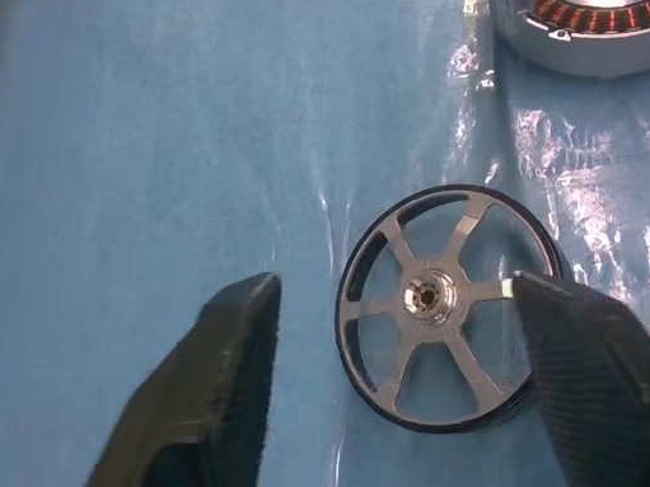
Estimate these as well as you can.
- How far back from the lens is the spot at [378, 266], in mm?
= 195
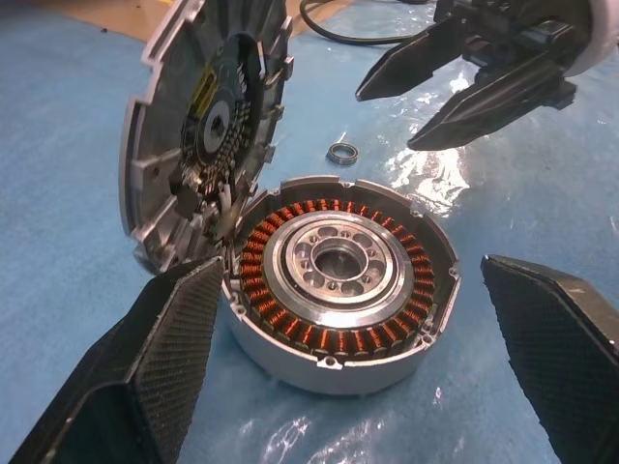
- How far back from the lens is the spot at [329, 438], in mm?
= 128
